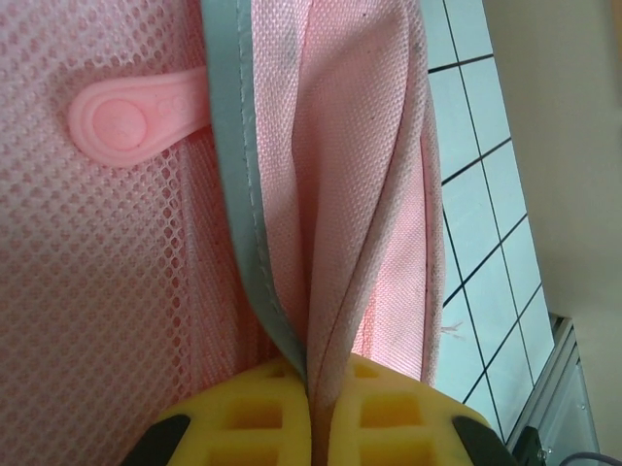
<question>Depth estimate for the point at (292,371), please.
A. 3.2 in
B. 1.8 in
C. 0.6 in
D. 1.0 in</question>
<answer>A</answer>
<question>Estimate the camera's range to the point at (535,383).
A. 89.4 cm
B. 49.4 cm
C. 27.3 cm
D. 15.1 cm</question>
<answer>B</answer>
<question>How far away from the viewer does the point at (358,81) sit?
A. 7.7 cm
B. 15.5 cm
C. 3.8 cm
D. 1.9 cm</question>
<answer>A</answer>
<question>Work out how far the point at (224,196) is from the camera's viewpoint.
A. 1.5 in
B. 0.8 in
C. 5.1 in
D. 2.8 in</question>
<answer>D</answer>
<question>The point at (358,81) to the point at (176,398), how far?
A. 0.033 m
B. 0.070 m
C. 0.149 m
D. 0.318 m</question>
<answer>B</answer>
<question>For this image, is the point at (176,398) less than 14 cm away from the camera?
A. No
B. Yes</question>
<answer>B</answer>
